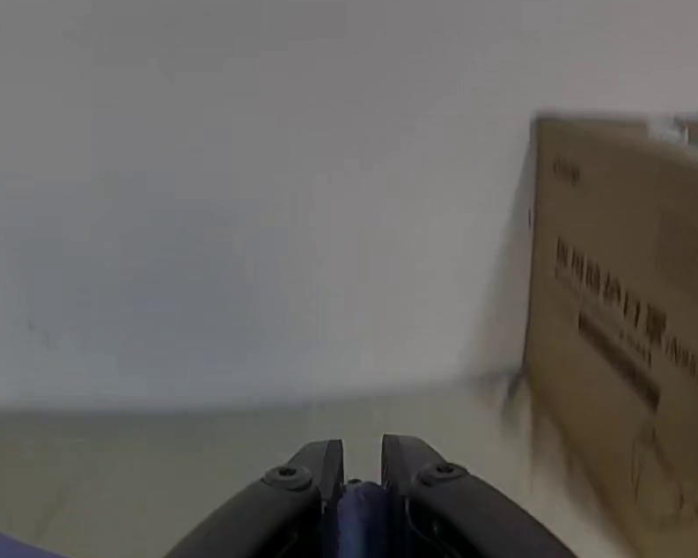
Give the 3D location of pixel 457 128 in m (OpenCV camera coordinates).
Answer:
(0.171, -0.237, 0.751)

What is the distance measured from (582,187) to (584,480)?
432 mm

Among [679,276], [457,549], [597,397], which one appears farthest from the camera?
[597,397]

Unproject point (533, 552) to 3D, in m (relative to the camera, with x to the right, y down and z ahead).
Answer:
(0.027, 0.041, 0.065)

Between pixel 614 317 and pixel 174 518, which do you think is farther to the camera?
pixel 174 518

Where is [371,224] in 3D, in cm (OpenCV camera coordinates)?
(3.6, -8.8, 80.8)

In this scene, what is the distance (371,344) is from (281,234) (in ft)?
0.858

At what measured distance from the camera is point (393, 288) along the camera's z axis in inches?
33.86

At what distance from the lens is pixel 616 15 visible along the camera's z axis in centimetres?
68.2

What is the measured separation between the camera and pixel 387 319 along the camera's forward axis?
88.3 cm

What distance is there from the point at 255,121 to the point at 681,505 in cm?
76.3

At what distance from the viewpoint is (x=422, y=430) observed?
31.59 inches

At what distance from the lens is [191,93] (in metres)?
0.695

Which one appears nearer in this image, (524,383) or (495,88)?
(495,88)

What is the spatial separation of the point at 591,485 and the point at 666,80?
704mm

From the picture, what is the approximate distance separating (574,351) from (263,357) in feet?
1.732

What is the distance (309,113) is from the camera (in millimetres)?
724

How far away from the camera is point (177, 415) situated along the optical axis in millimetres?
868

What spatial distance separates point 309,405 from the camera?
2.913ft

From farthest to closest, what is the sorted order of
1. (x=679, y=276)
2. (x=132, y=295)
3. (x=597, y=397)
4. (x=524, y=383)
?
(x=524, y=383) → (x=132, y=295) → (x=597, y=397) → (x=679, y=276)

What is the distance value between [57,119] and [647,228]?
2.790ft

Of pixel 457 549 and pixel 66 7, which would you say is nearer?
pixel 457 549

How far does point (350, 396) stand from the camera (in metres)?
0.906
